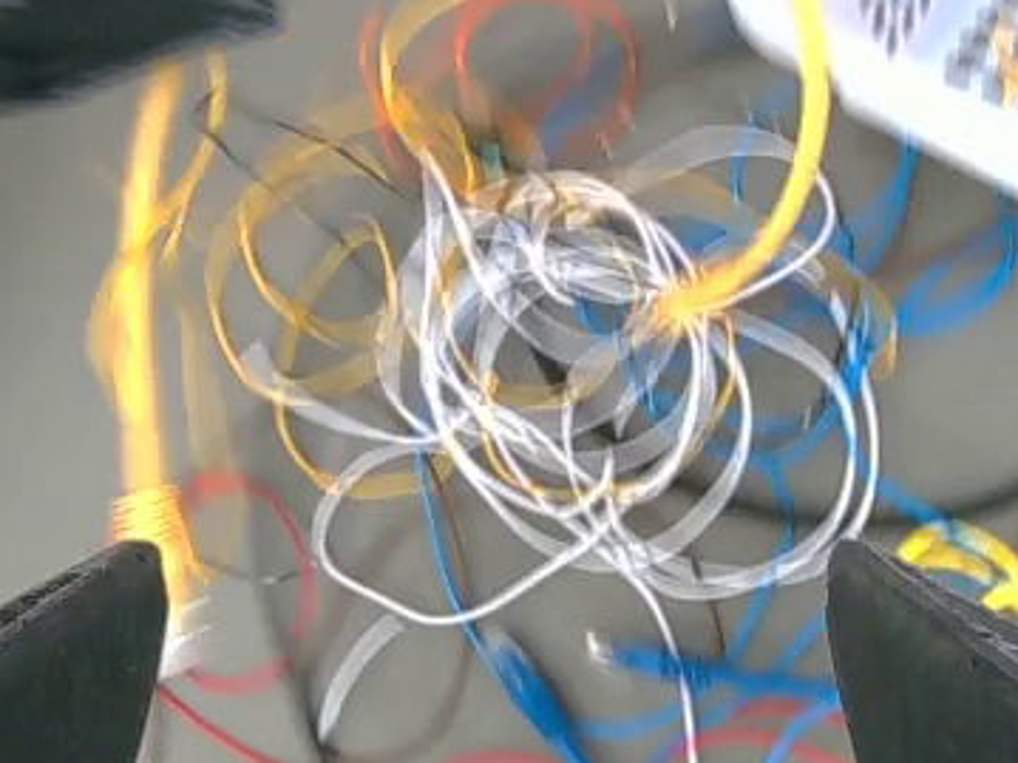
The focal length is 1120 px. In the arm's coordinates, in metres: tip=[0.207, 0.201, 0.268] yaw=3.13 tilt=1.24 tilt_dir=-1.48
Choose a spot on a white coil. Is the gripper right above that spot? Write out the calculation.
White coil: pixel (579, 350)
Where the gripper would land: (720, 717)
Gap right in the picture ≈ -0.044 m
Gap up in the picture ≈ 0.136 m
Picture right, in the arm's axes = (cos(yaw), sin(yaw)) = (cos(3.13), sin(3.13)) = (-1.000, 0.012)
Picture up, in the arm's axes = (-sin(yaw), cos(yaw)) = (-0.012, -1.000)
Move = gap right × picture right + gap up × picture up = -0.044 × (-1.000, 0.012) + 0.136 × (-0.012, -1.000) = (0.042, -0.137) m
Target = tip + move = (0.207, 0.201) + (0.042, -0.137) = (0.249, 0.064) m
Length of the move = √(0.042² + (-0.137)²) = 0.143 m
Lined up (within 0.02 m)? 0.143 ≥ 0.02, so no
